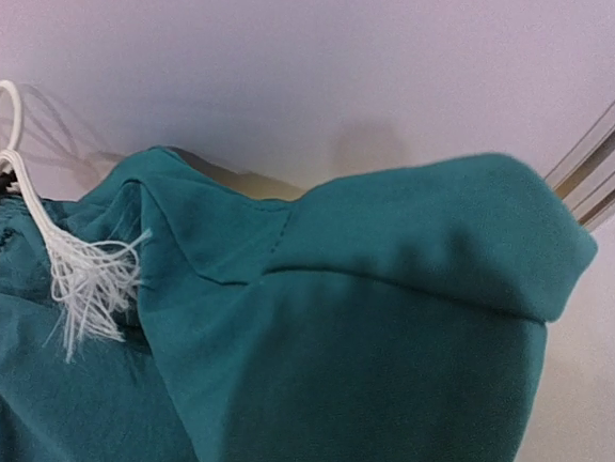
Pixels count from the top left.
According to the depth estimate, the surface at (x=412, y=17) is 11 centimetres from the camera.
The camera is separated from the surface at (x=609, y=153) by 13 centimetres.
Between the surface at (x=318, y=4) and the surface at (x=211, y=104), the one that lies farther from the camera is the surface at (x=211, y=104).
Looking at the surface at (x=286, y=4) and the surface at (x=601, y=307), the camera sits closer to the surface at (x=286, y=4).
